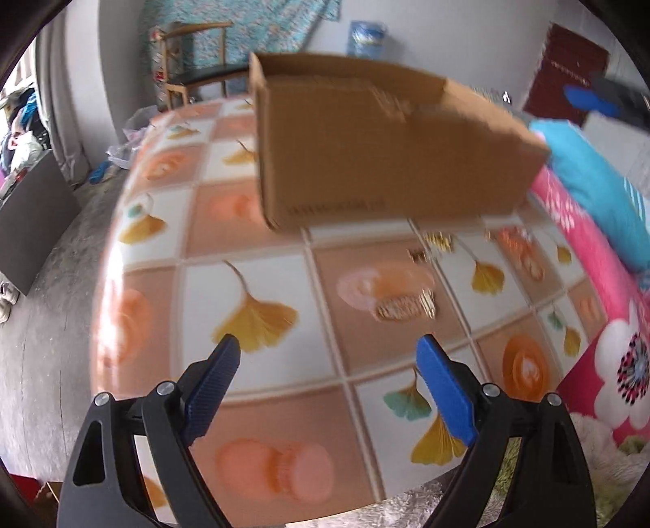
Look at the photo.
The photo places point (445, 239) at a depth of 20.6 centimetres.
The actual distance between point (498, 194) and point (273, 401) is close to 27.4 centimetres.
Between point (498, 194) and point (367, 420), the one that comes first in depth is point (367, 420).
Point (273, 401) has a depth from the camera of 11.9 centimetres.
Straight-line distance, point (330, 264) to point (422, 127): 11.3 centimetres.
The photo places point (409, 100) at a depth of 30.1 centimetres.
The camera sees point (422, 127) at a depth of 13.0 centimetres.
